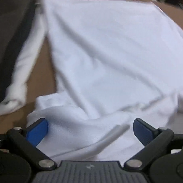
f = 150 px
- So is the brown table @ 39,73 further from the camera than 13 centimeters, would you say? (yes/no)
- Yes.
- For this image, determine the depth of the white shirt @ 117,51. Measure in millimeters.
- Looks like 328 millimeters.
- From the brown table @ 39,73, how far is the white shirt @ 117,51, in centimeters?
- It comes to 17.8 centimeters.
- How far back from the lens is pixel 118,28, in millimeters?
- The depth is 396 millimeters.
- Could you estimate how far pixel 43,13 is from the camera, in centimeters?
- The depth is 38.3 centimeters.
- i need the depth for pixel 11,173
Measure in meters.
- It's about 0.051 meters away.
